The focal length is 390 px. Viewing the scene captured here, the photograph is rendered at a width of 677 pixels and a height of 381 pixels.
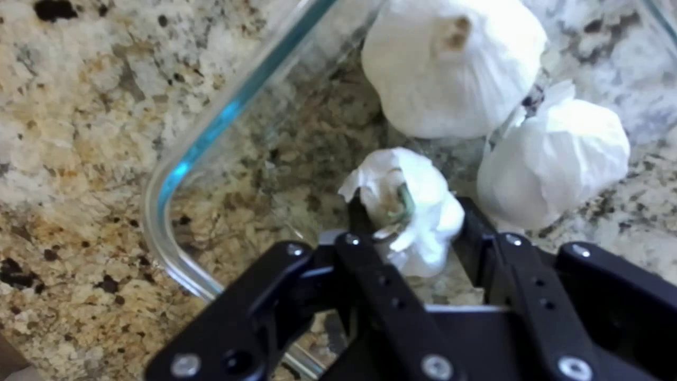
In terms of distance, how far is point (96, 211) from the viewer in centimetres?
19.5

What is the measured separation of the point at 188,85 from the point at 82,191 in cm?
7.8

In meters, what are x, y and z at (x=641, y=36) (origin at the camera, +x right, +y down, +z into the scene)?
(0.126, -0.065, 0.162)

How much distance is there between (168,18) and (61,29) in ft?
0.156

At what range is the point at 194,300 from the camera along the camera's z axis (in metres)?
0.212

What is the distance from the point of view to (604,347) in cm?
11.0

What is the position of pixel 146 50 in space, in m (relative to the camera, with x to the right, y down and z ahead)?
(-0.084, -0.062, 0.169)

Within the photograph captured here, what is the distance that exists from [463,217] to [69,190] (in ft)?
0.614

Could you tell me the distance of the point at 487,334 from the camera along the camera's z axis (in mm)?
88

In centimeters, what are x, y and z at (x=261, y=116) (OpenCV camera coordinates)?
(-3.6, -3.4, 17.7)

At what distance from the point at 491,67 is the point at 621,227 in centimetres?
12.5

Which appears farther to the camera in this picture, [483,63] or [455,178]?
[455,178]

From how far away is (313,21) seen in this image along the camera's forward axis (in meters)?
0.163

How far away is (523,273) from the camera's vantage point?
3.99 inches

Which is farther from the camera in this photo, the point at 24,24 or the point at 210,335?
the point at 24,24

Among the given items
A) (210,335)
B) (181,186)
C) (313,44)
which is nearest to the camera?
(210,335)

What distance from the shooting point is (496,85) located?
0.128 m

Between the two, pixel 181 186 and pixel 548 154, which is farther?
pixel 181 186

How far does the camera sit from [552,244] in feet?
0.633

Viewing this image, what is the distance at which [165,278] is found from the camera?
0.207 meters

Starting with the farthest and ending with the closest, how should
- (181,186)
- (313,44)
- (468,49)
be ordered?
(181,186) > (313,44) > (468,49)

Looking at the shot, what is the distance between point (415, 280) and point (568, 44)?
5.06 inches

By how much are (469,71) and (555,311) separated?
0.075m
